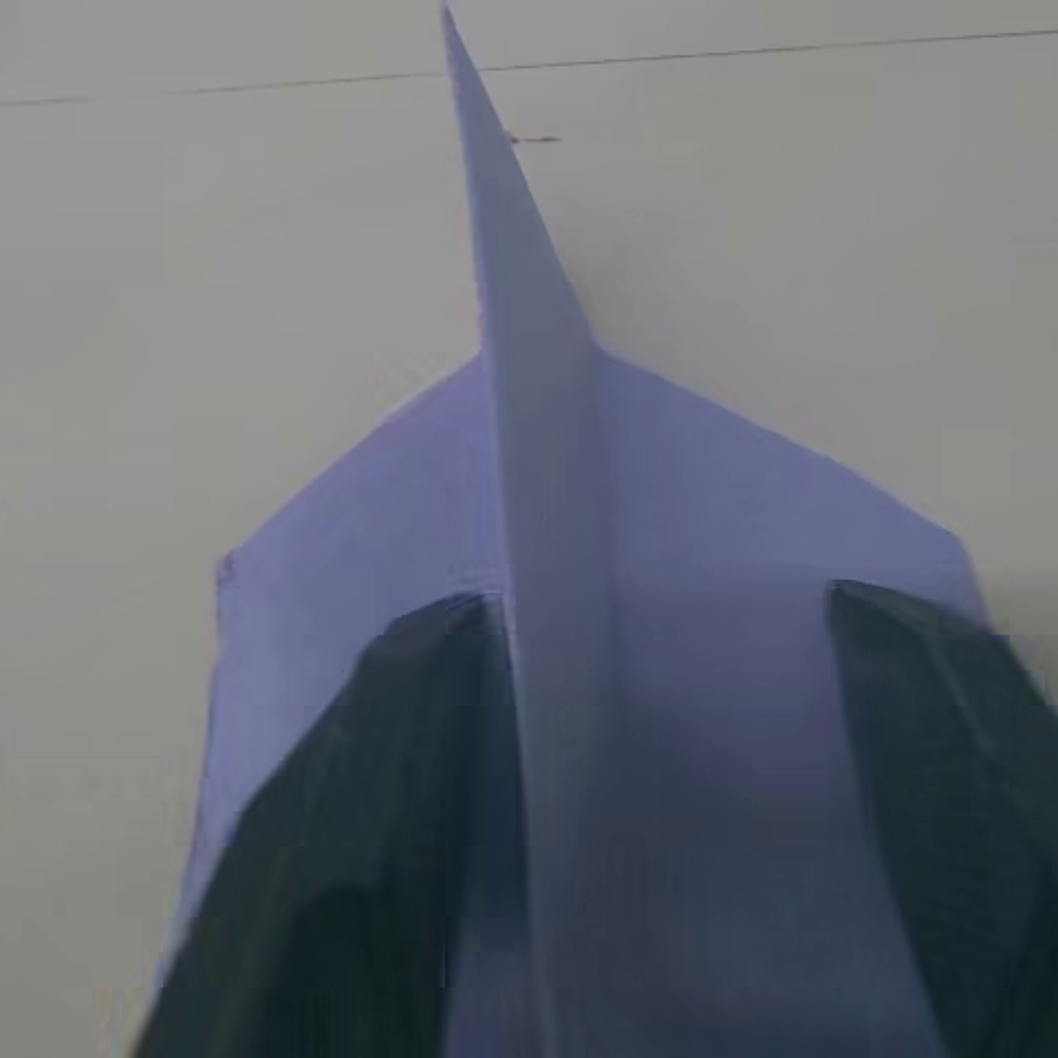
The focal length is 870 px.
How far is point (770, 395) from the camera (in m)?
0.127
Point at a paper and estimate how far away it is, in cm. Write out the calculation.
Pixel: (662, 545)
Opposite edges: (278, 515), (976, 600)
Apparent span = sqrt((976 - 278)^2 + (600 - 515)^2) = 703 px
Actual span ≈ 8.9 cm
Depth = focal length * actual span / apparent span = 870 * 8.9 / 703 = 11.0 cm
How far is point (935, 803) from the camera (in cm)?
7.1
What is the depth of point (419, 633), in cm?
7.9
